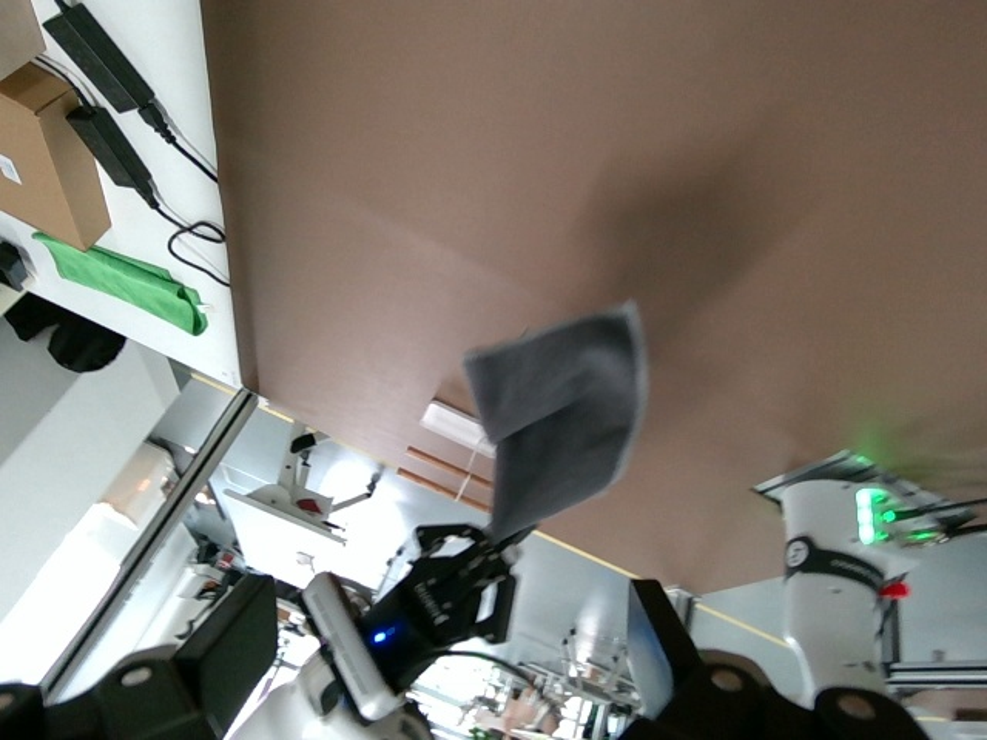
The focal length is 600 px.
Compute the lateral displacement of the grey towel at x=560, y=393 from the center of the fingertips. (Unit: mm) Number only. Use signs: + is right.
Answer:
69
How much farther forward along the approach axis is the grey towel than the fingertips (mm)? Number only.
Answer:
353
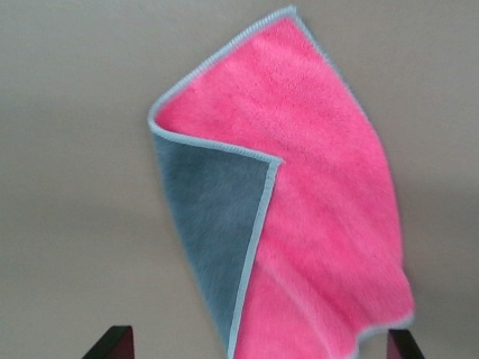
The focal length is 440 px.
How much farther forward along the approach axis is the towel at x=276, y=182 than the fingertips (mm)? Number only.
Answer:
157
